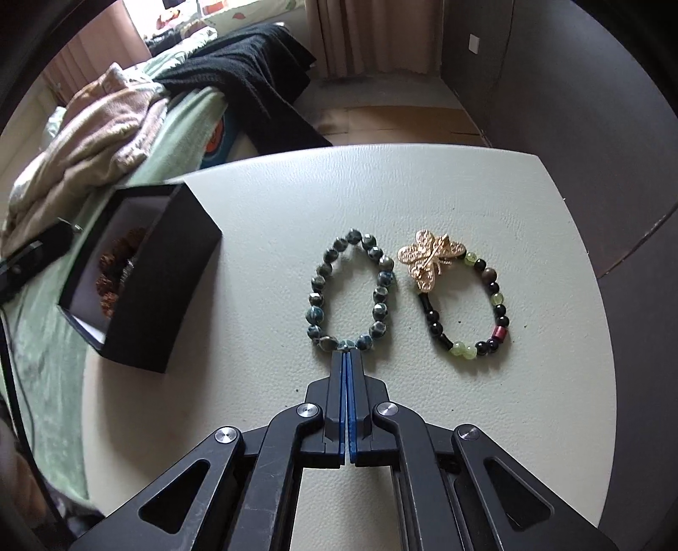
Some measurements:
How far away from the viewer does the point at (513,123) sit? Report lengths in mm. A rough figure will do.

It's roughly 581 millimeters from the lens.

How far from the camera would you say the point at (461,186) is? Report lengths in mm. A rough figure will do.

Estimated at 176 millimeters.

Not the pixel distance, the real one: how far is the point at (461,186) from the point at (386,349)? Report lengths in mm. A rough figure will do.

Roughly 137 millimeters.

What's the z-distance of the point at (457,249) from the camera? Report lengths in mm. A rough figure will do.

About 152 millimeters.

